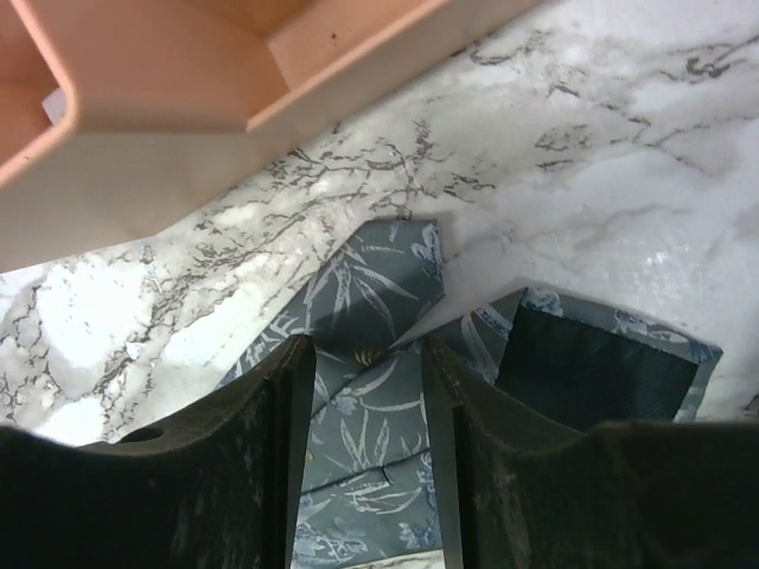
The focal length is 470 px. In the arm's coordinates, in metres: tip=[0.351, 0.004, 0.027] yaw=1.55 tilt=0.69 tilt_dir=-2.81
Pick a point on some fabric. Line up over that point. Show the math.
Fabric: at (554, 349)
Spot straight below the gripper: (369, 343)
Offset right in the image ≈ 0.057 m
Offset up in the image ≈ 0.002 m
Image right, in the arm's axes = (cos(yaw), sin(yaw)) = (cos(1.55), sin(1.55)) = (0.021, 1.000)
Image up, in the arm's axes = (-sin(yaw), cos(yaw)) = (-1.000, 0.021)
Move = offset right * image right + offset up * image up = 0.057 * (0.021, 1.000) + 0.002 * (-1.000, 0.021) = (-0.001, 0.057) m
New position = tip + move = (0.351, 0.004) + (-0.001, 0.057) = (0.350, 0.061) m
Length of the move = sqrt((-0.001)^2 + 0.057^2) = 0.057 m
Lined up already (within 0.02 m)? 0.057 >= 0.02, so no
